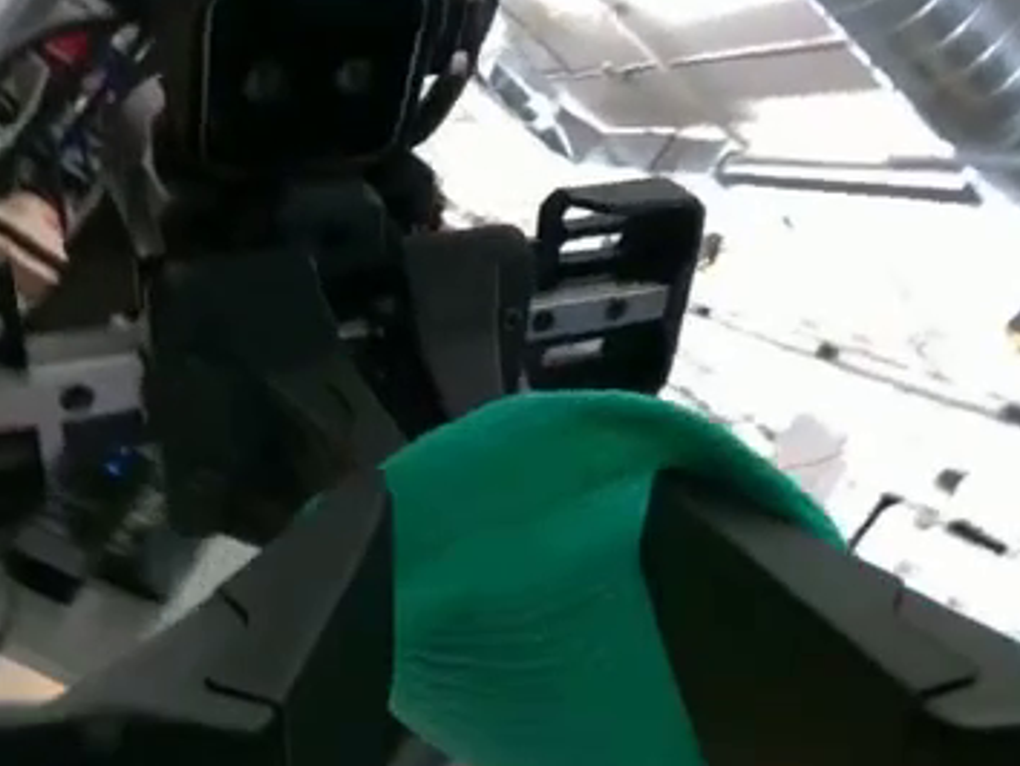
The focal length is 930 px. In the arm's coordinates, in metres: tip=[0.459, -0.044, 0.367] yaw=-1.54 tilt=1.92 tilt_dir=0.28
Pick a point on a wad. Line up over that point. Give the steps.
Wad: pixel (517, 669)
Going straight down, the gripper lands at: (429, 641)
Offset right in the picture ≈ 0.009 m
Offset up in the picture ≈ -0.005 m
Picture right, in the arm's axes = (cos(yaw), sin(yaw)) = (cos(-1.54), sin(-1.54)) = (0.031, -1.000)
Picture up, in the arm's axes = (-sin(yaw), cos(yaw)) = (1.000, 0.031)
Move = offset right * picture right + offset up * picture up = 0.009 * (0.031, -1.000) + (-0.005) * (1.000, 0.031) = (-0.005, -0.009) m
New position = tip + move = (0.459, -0.044) + (-0.005, -0.009) = (0.454, -0.053) m
Length of the move = sqrt((-0.005)^2 + (-0.009)^2) = 0.010 m
Already lined up (within 0.02 m)? 0.010 < 0.02, so yes
